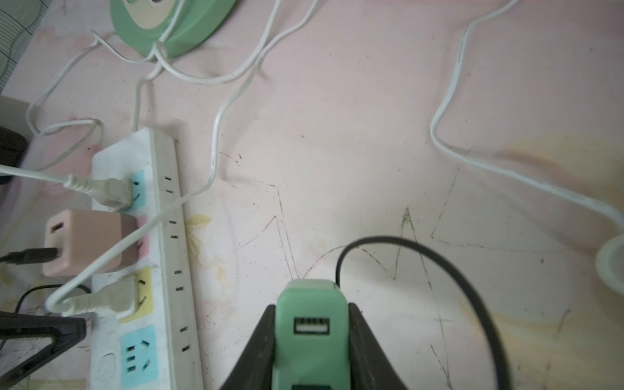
- Which side edge of the image is the white power strip at 169,236 close to, right or left?
= left
- If this image had been mistakenly mirrored left-to-right, on which side of the green USB adapter at 311,337 would the pink adapter at 84,241 appear, left or right?
= right
- On a mirror-reversed display of this view, which side of the white power strip at 169,236 would the green USB adapter at 311,337 show up on, left or right?
= left
- If pixel size alone were used to judge real size, would that method underestimate or overestimate the pink adapter at 84,241 relative to the green USB adapter at 311,337?
= underestimate
- If a depth image from this camera shows near things brighter, would the green USB adapter at 311,337 appear brighter than the pink adapter at 84,241?
= yes
